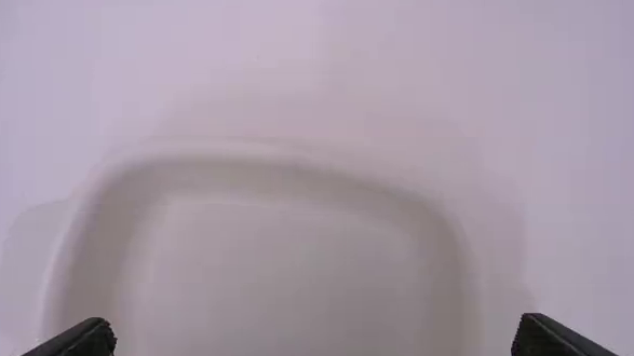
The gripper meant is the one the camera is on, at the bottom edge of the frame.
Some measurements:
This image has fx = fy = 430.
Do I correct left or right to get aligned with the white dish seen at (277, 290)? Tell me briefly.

Left, judging by the image.

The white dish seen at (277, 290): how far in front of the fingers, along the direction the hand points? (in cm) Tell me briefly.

Something like 10.3cm.

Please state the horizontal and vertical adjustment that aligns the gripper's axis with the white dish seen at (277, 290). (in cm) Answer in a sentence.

The gripper should go 2.0cm left and 7.2cm down.

